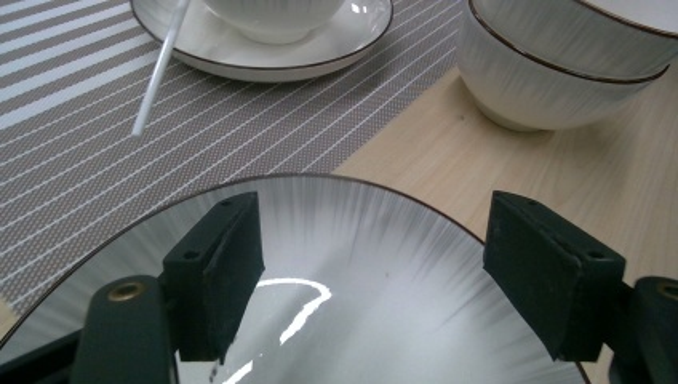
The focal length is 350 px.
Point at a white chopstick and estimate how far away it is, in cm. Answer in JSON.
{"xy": [163, 52], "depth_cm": 18.7}
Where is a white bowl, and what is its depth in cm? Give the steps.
Position in the image: (533, 95)
Endpoints: (457, 52), (615, 109)
Span in pixels = sqrt((615 - 457)^2 + (109 - 52)^2) = 168 px
Actual span ≈ 9.2 cm
Distance from the camera = focal length * actual span / span in pixels = 350 * 9.2 / 168 = 19.2 cm
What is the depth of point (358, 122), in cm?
22.5
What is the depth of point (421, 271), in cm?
14.5
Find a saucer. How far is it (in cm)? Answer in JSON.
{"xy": [213, 48], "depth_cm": 24.0}
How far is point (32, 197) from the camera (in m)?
0.170
